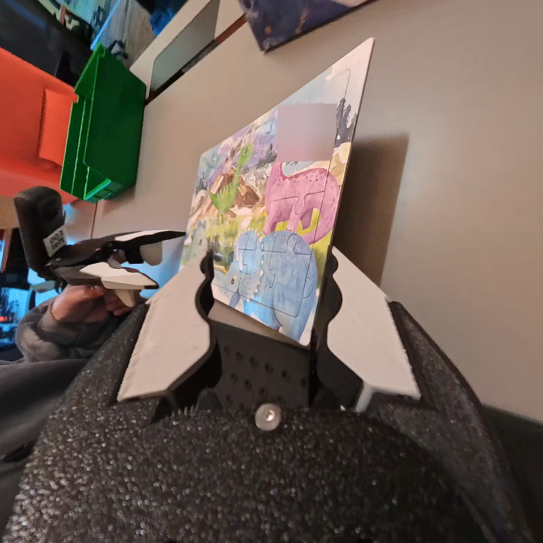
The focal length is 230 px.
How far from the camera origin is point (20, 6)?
0.830 metres

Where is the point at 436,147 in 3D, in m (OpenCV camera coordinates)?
(0.130, -0.098, 0.180)

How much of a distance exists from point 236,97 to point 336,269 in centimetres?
36.1

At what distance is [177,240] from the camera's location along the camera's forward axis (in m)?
0.401

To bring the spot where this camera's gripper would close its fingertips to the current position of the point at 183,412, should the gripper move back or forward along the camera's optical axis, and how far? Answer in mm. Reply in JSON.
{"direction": "back", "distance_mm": 85}

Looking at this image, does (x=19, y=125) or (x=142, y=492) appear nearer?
(x=142, y=492)

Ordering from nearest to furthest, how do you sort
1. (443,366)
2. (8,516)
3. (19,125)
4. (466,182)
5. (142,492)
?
(142,492) → (443,366) → (466,182) → (8,516) → (19,125)

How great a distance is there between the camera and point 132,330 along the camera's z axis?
3.09 inches

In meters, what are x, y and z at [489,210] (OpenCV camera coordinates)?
(0.150, -0.042, 0.157)

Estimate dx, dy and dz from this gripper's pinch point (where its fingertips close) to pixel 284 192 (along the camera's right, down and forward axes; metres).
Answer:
(0.012, -0.053, 0.045)

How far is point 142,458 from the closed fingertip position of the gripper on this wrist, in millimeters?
122

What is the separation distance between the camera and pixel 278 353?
22.8 centimetres

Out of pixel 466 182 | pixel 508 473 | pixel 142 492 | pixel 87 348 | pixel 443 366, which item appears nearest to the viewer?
pixel 142 492

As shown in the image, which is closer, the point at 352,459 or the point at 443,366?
the point at 352,459

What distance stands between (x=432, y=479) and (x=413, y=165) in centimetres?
21.3

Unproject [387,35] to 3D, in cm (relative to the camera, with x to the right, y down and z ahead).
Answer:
(10.9, -22.2, 21.4)

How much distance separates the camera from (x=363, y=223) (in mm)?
208

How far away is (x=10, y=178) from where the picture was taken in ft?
2.050

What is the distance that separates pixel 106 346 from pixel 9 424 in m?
0.350

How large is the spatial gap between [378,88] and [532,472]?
29.6cm

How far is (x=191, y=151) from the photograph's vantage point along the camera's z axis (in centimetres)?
40.8

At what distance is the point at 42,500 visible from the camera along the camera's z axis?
43mm

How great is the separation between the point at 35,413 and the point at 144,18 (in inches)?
157.69

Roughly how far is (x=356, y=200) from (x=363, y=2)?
20.9 cm

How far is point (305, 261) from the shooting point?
0.167 m

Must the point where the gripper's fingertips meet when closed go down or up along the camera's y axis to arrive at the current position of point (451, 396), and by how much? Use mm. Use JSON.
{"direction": "down", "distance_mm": 48}

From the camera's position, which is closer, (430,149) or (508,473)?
(508,473)
